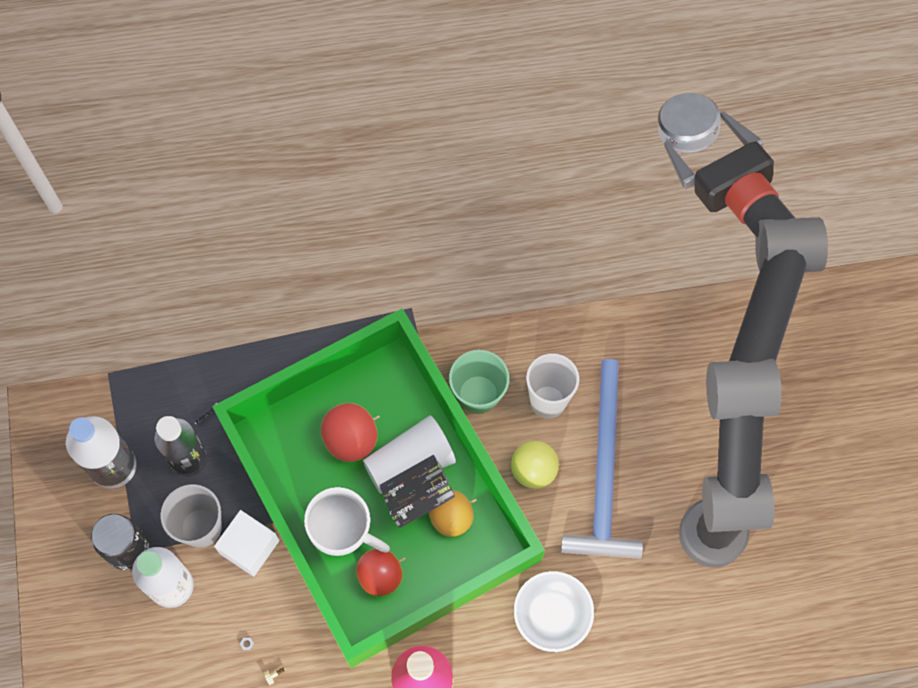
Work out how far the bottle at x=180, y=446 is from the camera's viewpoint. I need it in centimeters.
~192 centimeters
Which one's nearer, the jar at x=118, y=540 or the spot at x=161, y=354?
the jar at x=118, y=540
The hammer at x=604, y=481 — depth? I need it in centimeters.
~201 centimeters
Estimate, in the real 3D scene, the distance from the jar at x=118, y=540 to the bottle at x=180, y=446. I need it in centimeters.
~15 centimeters
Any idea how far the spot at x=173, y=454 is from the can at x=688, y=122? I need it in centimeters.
~84 centimeters
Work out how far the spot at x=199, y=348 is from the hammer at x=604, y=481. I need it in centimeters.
~112 centimeters
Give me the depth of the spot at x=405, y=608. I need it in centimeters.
~197 centimeters
